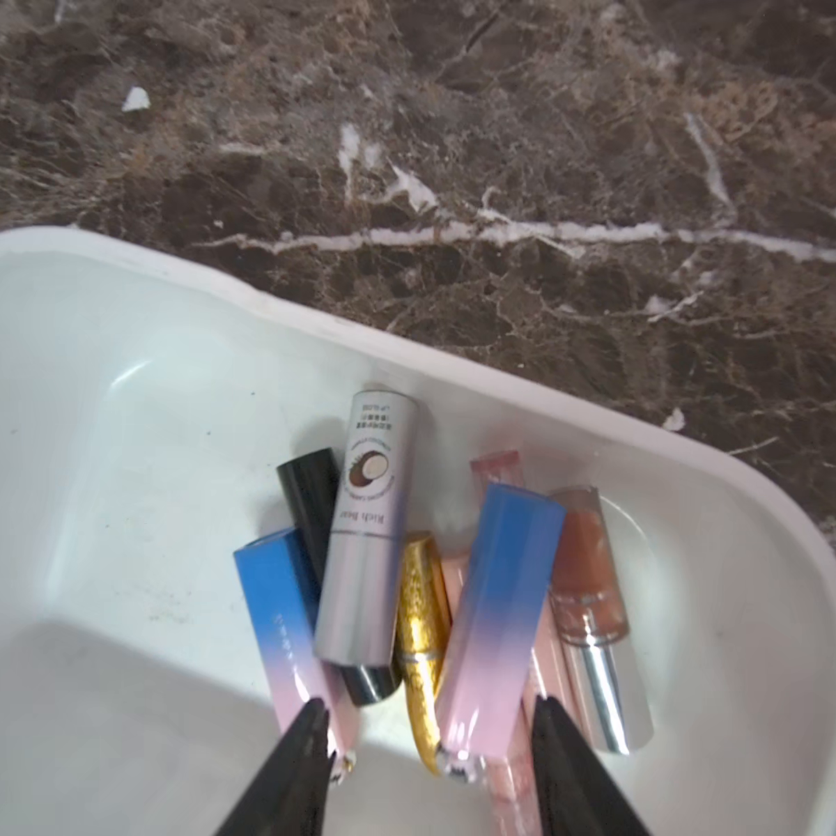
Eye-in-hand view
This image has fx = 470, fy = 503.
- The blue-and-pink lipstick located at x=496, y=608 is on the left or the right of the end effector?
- Right
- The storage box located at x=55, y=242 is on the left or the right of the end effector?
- Left
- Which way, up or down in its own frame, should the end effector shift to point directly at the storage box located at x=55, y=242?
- Up
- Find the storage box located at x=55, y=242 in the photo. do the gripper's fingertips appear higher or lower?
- Lower
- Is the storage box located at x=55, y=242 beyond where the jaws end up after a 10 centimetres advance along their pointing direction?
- Nope
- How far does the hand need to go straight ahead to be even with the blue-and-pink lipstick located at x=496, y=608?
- 0.035 metres
